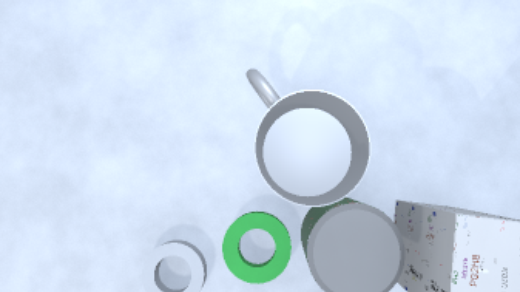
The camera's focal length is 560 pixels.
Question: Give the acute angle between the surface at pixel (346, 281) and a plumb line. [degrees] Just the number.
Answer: 90

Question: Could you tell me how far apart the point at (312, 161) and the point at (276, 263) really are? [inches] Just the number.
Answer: 4

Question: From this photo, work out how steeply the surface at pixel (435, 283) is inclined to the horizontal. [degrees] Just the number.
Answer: 90

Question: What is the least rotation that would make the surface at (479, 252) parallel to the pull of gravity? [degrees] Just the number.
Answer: 90

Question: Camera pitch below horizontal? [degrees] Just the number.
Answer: 87

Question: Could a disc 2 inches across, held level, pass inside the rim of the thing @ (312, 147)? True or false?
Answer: true

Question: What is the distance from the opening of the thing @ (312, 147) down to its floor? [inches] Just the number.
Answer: 3

